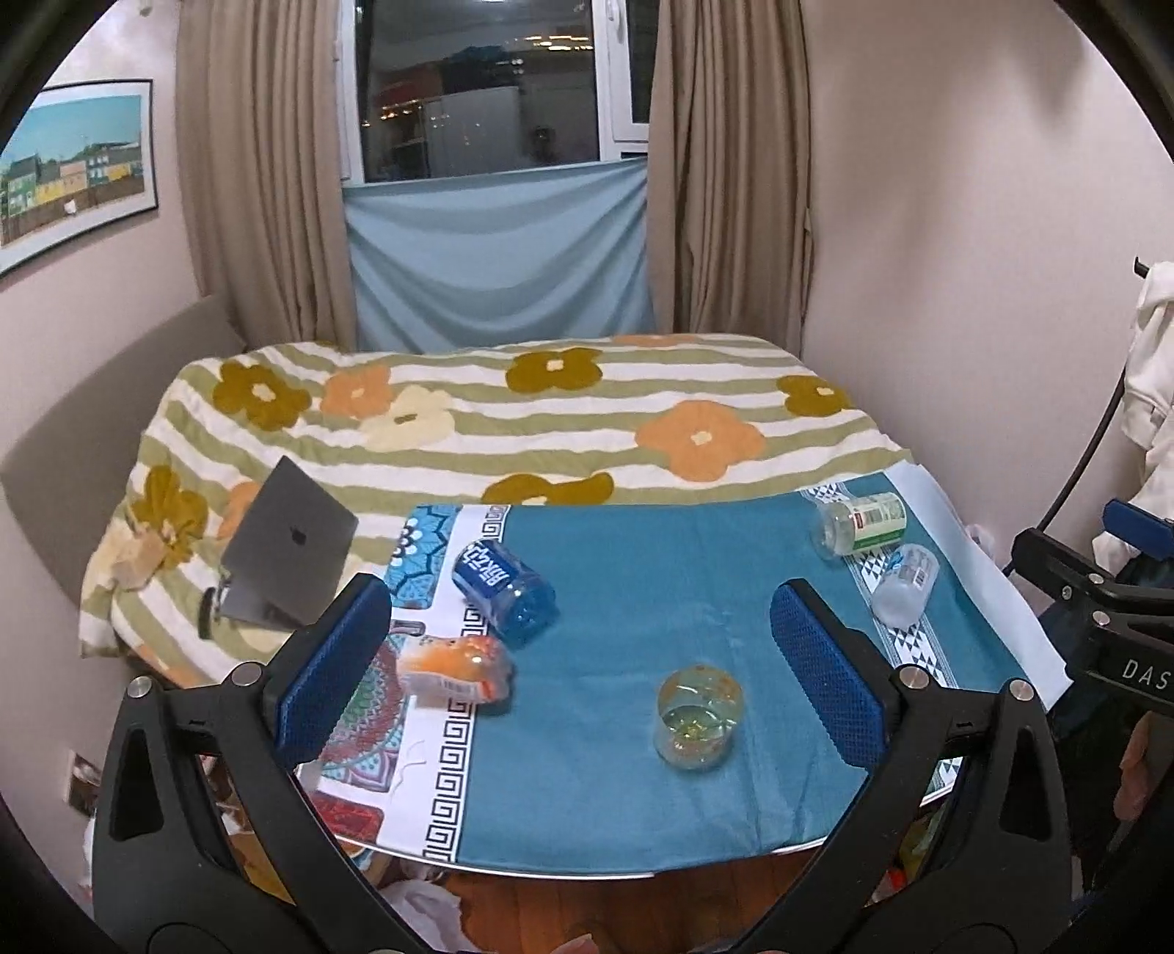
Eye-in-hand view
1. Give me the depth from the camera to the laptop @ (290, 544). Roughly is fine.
62cm
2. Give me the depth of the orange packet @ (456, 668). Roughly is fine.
31cm
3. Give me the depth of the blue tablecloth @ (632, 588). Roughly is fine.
43cm
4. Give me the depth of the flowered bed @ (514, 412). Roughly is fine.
104cm
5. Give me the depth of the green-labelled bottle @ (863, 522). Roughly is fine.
41cm
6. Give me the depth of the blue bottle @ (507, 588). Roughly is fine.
37cm
